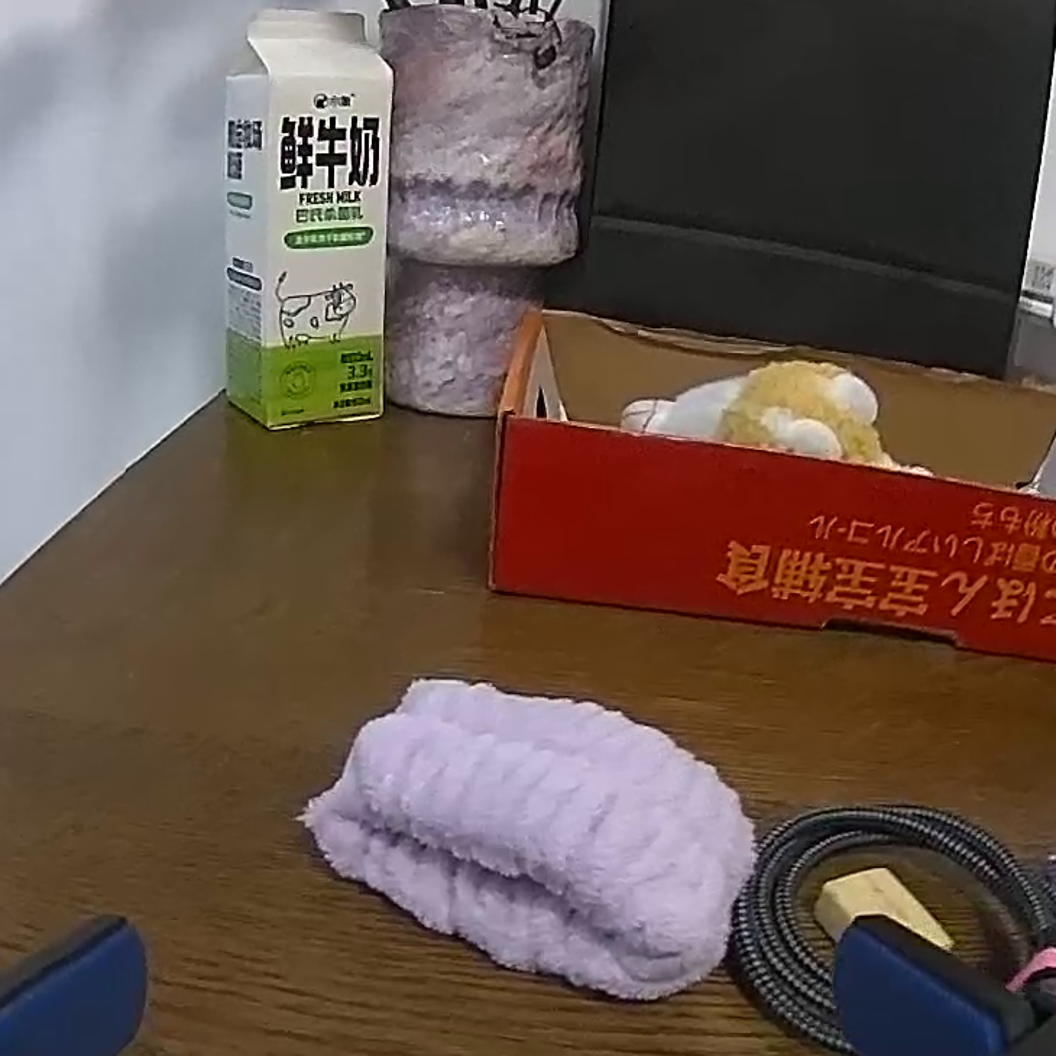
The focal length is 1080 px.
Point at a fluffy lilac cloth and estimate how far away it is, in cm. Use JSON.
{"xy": [556, 833], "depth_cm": 21.5}
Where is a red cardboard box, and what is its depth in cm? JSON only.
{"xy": [605, 514], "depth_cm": 38.7}
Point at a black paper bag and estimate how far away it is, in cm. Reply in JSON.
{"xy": [822, 116], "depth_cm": 51.7}
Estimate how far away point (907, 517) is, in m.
0.375
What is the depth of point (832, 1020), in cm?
21.6
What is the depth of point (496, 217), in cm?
55.0
